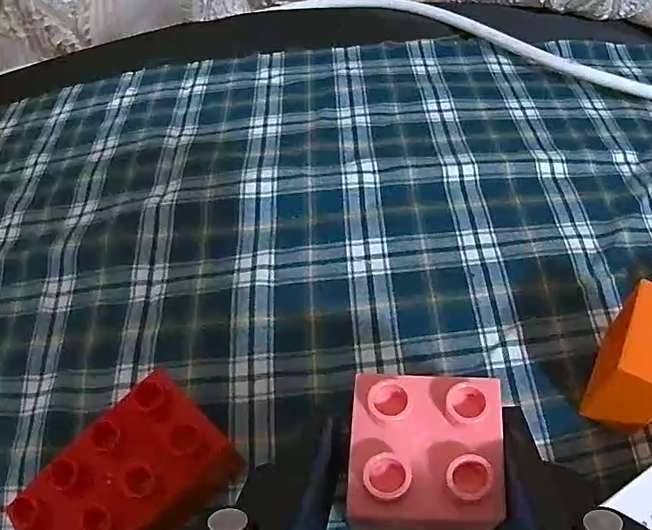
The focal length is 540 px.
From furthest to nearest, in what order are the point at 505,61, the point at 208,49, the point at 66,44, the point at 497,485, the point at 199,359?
the point at 66,44 → the point at 208,49 → the point at 505,61 → the point at 199,359 → the point at 497,485

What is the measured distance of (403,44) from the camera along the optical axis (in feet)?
0.858

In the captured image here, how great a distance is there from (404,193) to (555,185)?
6.0 centimetres

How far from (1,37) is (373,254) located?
0.934 ft

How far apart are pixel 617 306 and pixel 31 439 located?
0.647 ft

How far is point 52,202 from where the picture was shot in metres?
0.211

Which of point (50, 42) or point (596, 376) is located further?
point (50, 42)

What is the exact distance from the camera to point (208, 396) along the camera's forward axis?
153 mm

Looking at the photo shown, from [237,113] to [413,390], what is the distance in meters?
0.168

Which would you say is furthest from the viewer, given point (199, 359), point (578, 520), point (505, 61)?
point (505, 61)

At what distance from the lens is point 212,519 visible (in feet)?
0.257

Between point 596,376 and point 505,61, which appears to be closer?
point 596,376

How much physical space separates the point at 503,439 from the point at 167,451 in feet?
0.262

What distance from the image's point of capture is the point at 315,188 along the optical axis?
20.0cm

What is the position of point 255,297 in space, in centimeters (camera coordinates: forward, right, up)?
(17.3, -2.3, -1.0)

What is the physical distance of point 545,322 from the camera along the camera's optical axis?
0.158 meters

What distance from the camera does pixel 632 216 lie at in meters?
0.181

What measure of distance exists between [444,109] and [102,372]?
17.4 centimetres

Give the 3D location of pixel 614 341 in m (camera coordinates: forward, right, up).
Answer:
(0.128, 0.077, -0.021)

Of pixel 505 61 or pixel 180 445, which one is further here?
pixel 505 61

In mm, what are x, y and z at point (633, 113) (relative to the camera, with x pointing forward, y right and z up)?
(221, 146, 75)

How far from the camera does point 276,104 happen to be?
0.776ft

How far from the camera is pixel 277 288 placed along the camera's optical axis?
0.174 meters
